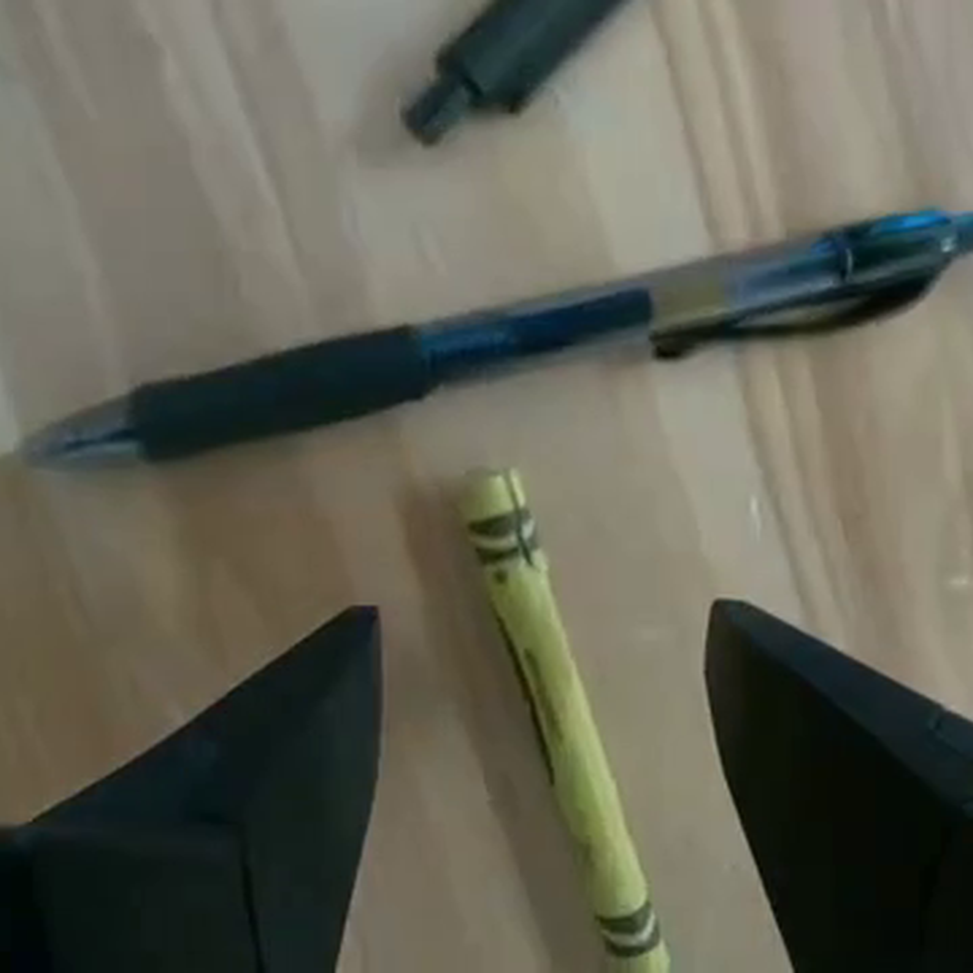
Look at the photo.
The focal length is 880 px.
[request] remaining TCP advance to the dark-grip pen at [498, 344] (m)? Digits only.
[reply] 0.026
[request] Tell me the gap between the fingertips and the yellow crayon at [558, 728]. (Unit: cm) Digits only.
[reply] 2.2
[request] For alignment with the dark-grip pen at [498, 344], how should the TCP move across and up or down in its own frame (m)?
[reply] 0.005 left and 0.031 up
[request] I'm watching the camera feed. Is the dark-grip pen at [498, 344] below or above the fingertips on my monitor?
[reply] above
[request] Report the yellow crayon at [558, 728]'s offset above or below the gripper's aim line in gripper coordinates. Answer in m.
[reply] 0.020 down
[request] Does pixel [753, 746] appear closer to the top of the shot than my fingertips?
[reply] no
